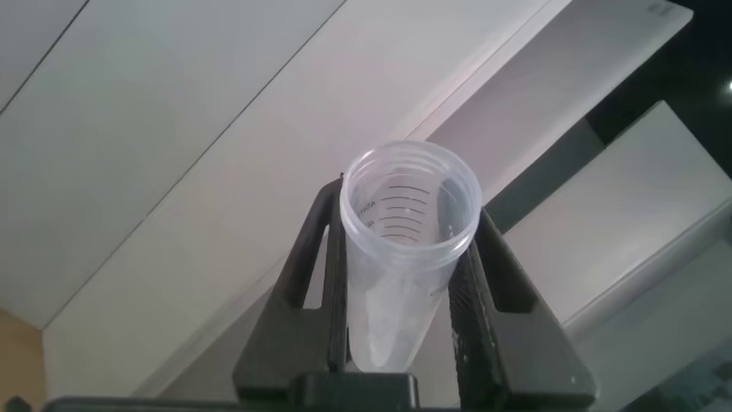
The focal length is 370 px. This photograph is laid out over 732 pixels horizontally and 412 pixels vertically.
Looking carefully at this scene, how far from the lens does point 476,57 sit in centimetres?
65.3

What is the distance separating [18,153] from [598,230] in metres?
1.59

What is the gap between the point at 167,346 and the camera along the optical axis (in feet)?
2.77

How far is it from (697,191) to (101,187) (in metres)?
1.63

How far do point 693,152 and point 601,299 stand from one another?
49.0 cm

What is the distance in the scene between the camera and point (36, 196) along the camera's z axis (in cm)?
94.6

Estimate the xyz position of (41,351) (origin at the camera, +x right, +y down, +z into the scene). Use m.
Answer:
(-0.912, 0.403, 1.043)

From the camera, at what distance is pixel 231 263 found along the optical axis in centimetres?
82.1

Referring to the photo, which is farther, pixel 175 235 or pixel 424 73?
pixel 175 235

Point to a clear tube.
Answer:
(400, 263)

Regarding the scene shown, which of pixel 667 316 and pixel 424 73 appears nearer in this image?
pixel 424 73

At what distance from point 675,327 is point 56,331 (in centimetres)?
211.1

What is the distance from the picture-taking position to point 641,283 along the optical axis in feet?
3.86

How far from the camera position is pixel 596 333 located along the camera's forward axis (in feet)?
4.42

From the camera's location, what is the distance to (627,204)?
108.6 cm

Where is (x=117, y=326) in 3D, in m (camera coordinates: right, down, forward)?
(-0.636, 0.302, 0.952)

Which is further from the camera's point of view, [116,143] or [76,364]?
[76,364]

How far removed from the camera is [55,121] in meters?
0.89
